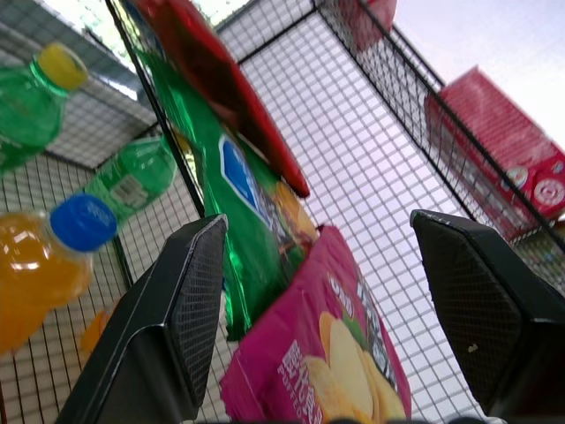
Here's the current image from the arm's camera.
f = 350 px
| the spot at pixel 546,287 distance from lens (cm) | 6.3 |
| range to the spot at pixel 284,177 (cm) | 24.8 |
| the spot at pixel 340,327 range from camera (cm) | 15.8 |
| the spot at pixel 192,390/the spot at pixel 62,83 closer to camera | spot at pixel 192,390 |
